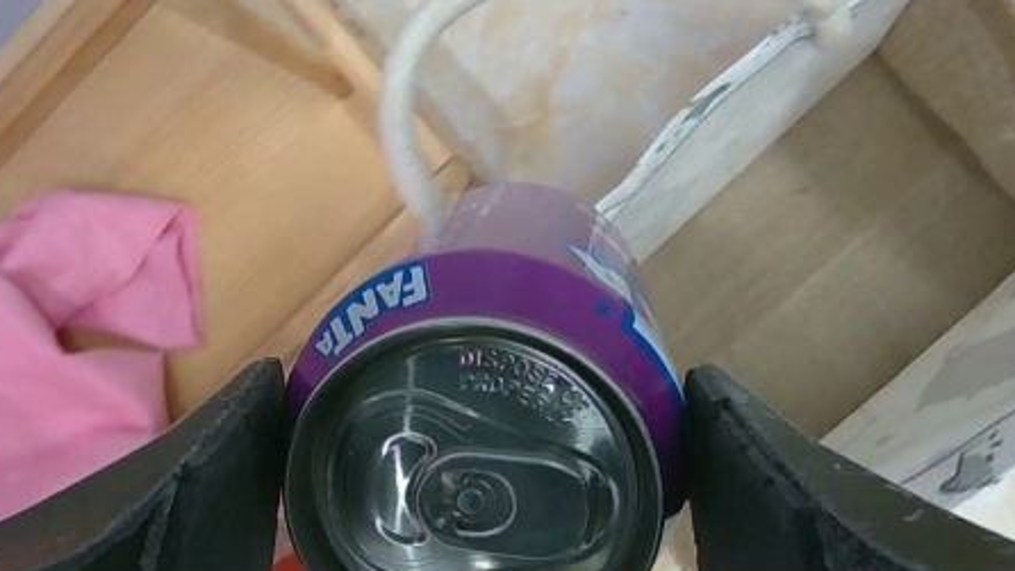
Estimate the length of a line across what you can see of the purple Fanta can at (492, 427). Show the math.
True size ≈ 5.5 cm
Endpoints: (294, 427), (681, 427)
Apparent size = 681 − 294 = 387 px
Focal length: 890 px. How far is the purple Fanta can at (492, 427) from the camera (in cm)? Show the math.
Distance from the camera = focal length × true size / apparent size = 890 × 5.5 / 387 = 12.6 cm
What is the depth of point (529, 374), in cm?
12.0
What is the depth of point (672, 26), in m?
0.437
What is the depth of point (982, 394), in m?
0.315
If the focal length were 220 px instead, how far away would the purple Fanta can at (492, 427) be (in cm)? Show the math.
Distance from the camera = focal length × true size / apparent size = 220 × 5.5 / 387 = 3.1 cm
